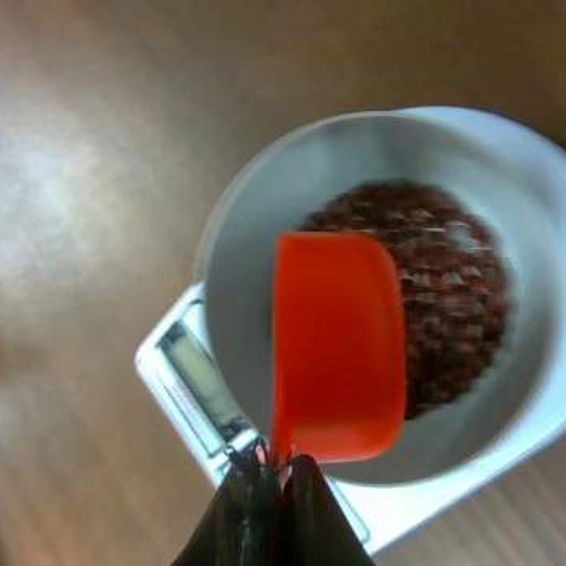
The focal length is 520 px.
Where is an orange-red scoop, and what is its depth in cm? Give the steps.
Location: (340, 330)
Opposite edges: (273, 347), (403, 348)
Apparent span = √((403 − 273)² + (348 − 347)²) = 130 px
Physical span ≈ 2.8 cm
Distance = focal length × physical span ÷ apparent span = 520 × 2.8 ÷ 130 = 11.2 cm
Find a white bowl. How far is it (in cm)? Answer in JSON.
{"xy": [357, 147], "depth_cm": 18.7}
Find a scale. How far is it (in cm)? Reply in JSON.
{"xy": [386, 508], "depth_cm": 23.1}
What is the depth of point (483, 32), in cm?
23.2
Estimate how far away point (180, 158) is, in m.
0.301
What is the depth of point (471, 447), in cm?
16.0
